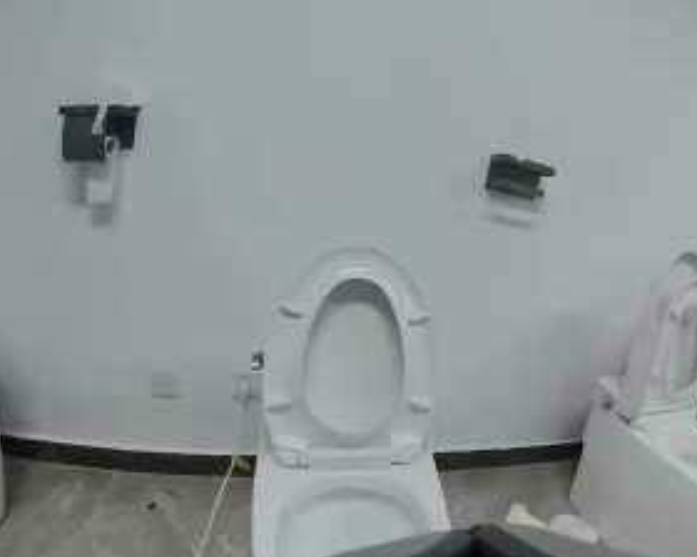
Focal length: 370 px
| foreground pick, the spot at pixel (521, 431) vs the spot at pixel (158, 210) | the spot at pixel (158, 210) |
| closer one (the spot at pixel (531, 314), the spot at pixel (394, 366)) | the spot at pixel (394, 366) |
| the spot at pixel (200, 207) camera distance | 98.9 cm |
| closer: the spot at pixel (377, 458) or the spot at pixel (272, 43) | the spot at pixel (377, 458) |
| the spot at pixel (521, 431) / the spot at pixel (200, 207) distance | 128.1 cm |
